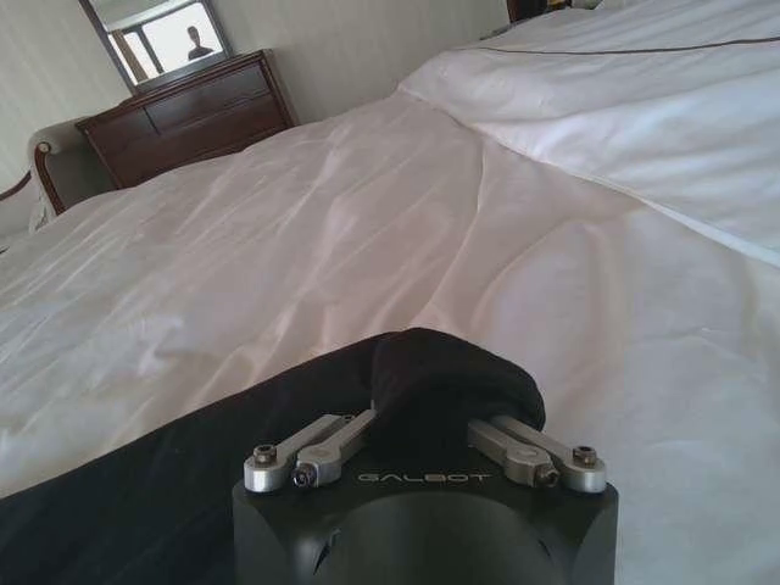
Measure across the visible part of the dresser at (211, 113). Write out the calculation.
True size ≈ 113.2 cm
Endpoints: (99, 158), (278, 87)
Apparent size = √((278 - 99)² + (158 - 87)²) = 193 px
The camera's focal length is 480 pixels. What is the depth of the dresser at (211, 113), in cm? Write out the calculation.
Distance from the camera = focal length × true size / apparent size = 480 × 113.2 / 193 = 281.5 cm
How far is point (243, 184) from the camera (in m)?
0.959
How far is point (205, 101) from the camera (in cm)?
271.4
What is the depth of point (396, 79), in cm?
322.2
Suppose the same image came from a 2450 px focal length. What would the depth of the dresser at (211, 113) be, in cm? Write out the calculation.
Distance from the camera = focal length × true size / apparent size = 2450 × 113.2 / 193 = 1437.0 cm
